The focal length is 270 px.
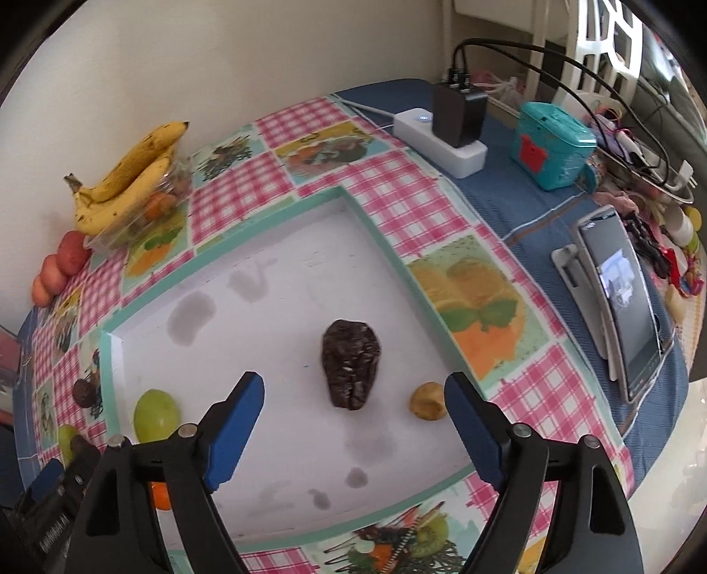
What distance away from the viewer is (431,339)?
0.582 feet

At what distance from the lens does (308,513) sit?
14.0cm

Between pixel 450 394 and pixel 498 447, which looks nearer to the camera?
pixel 498 447

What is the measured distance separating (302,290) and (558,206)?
27.5 centimetres

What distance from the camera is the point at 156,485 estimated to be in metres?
0.127

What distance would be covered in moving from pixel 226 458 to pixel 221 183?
0.323m

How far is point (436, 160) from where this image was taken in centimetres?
25.0

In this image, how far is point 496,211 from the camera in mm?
217

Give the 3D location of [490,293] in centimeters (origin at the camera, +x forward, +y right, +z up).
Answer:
(18.9, 10.6, 0.8)

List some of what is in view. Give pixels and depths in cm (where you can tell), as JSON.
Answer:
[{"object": "small tan fruit", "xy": [427, 401], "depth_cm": 14.4}, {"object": "propped phone", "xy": [624, 305]}, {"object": "green fruit", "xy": [156, 414], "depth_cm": 14.7}, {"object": "white power strip", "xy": [446, 154], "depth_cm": 23.5}, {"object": "dark wrinkled fruit", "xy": [351, 369], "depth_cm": 15.2}, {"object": "teal box", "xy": [552, 145], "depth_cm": 17.9}]

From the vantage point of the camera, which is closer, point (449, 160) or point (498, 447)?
point (498, 447)

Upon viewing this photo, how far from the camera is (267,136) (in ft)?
1.062

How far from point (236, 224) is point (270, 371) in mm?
151

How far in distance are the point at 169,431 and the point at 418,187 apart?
0.295 meters

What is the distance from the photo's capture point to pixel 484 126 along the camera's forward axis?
0.950 feet

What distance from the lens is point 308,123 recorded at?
0.322m

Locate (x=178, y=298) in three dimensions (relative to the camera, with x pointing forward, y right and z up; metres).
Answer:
(0.220, -0.165, 0.005)

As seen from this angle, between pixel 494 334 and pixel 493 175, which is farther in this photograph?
pixel 493 175
